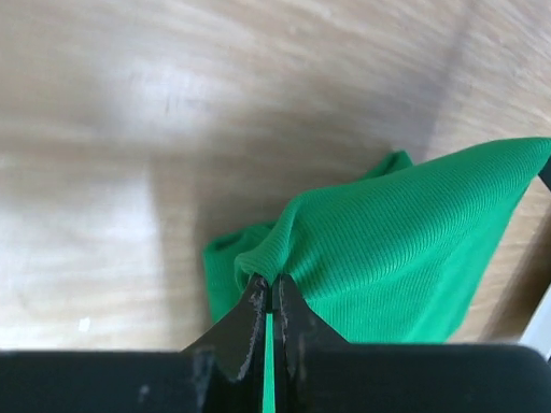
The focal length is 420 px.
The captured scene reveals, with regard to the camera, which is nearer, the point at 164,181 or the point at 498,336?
the point at 164,181

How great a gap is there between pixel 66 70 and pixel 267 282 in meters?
0.09

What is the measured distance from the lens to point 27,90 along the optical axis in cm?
13.5

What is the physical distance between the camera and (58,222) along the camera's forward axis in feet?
0.52

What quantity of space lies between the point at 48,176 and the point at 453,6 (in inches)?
8.55

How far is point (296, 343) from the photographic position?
0.262 ft

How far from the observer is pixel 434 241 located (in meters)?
0.16

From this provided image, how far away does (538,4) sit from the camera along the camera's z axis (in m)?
0.27

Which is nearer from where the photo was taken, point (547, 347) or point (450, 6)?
point (450, 6)

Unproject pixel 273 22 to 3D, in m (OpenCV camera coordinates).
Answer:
(-0.001, -0.075, 0.173)

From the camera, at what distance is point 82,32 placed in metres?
0.14

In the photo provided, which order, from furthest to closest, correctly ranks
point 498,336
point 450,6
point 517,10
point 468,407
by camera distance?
point 498,336 → point 517,10 → point 450,6 → point 468,407

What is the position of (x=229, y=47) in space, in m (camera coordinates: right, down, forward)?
(-0.018, -0.062, 0.167)

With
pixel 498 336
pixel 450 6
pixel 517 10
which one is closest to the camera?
pixel 450 6

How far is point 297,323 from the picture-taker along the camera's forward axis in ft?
0.30

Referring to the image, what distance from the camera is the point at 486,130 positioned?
1.002 ft

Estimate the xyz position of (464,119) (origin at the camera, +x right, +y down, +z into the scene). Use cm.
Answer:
(12.7, -5.8, 28.3)

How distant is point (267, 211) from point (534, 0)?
0.22 metres

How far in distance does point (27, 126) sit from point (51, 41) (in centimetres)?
2.8

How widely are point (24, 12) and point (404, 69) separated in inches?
6.96

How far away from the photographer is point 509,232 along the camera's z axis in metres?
0.41

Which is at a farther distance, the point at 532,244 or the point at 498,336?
the point at 498,336
